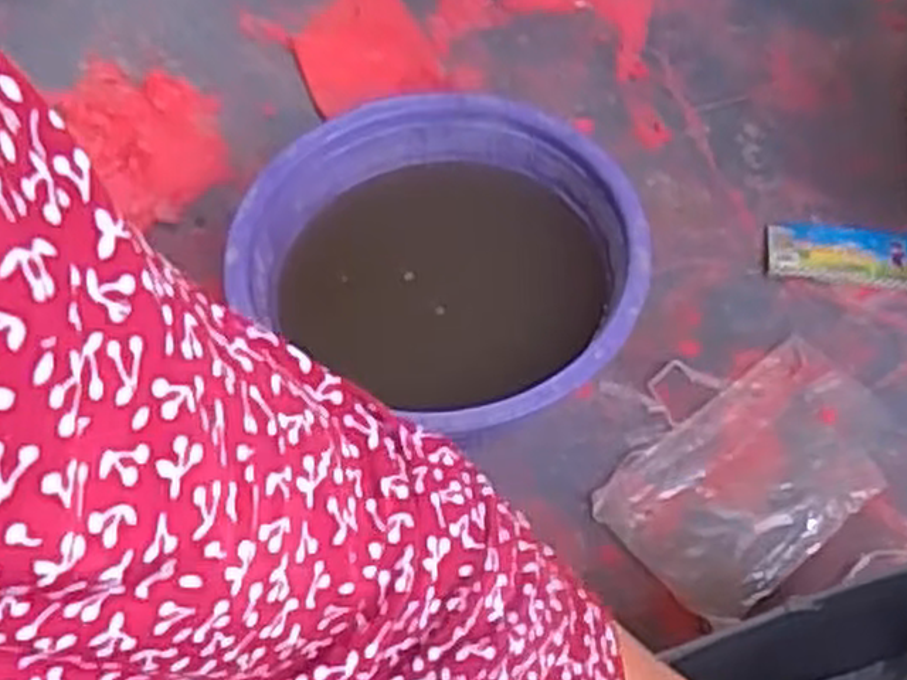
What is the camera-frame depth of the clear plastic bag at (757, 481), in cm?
76.9
